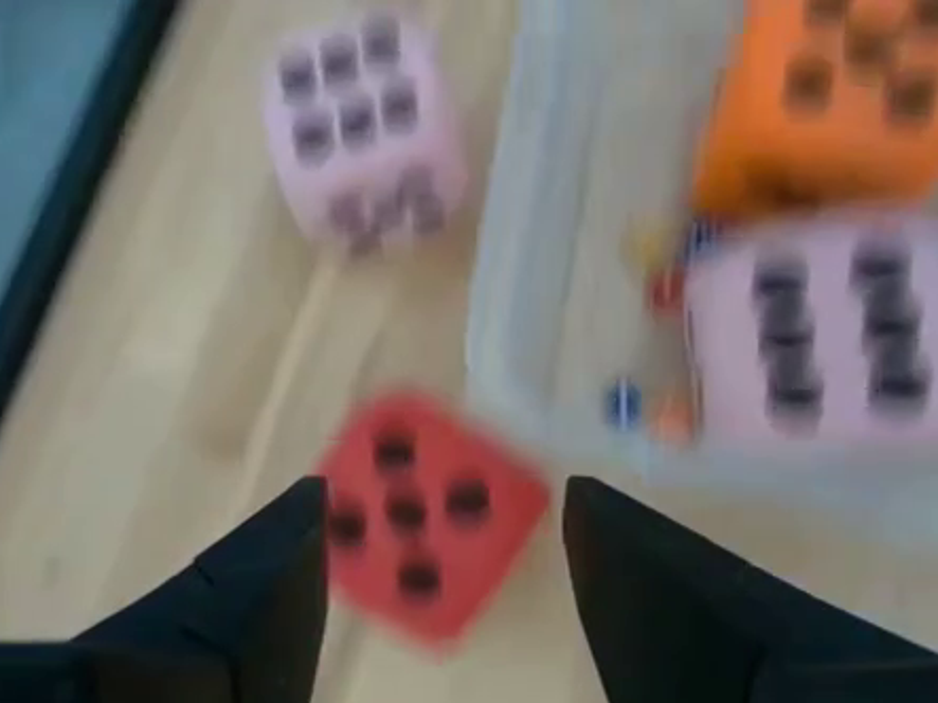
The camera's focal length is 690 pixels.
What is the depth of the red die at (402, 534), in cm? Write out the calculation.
Real size ≈ 7.2 cm
Edge pixels: (357, 604), (470, 431)
Size in the image = sqrt((470 - 357)^2 + (604 - 431)^2) = 207 px
Distance = focal length * real size / size in the image = 690 * 7.2 / 207 = 24.0 cm
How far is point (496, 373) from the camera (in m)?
0.32
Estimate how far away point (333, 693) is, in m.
0.30
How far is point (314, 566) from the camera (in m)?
0.09
